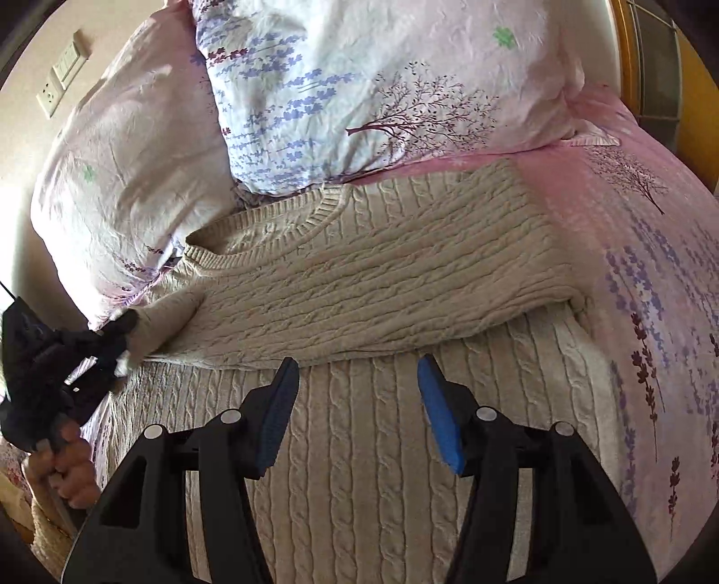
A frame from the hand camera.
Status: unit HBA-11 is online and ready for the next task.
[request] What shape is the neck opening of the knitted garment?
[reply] The neck opening is rounded, like a stretched oval.
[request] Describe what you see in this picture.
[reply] A beige cable-knit sweater is spread out and partly folded on a bed with floral bedding, with black gripper jaws in front and a hand holding another black device at the left.
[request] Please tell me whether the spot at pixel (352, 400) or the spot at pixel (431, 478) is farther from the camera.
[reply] spot at pixel (352, 400)
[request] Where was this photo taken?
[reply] On a bed, by the pillows
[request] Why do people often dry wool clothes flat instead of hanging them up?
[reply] Wet wool is heavy and can stretch out of shape when it hangs.
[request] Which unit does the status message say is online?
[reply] The unit that is online is HBA-11.
